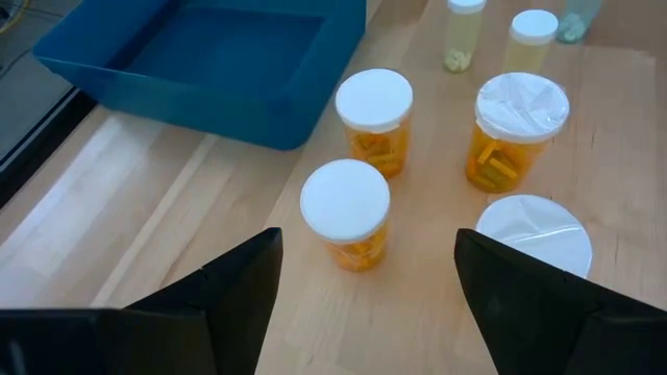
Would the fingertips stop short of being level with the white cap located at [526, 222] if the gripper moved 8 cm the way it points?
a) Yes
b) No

b

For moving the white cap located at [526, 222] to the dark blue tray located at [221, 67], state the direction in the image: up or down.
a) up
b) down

a

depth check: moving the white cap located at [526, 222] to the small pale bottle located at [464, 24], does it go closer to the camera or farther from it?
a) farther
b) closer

a

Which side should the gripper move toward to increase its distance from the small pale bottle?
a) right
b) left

b

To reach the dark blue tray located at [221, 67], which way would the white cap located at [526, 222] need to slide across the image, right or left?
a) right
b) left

b

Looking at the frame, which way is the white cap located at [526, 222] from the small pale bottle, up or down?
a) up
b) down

b

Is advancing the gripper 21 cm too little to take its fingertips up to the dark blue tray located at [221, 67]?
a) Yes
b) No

a

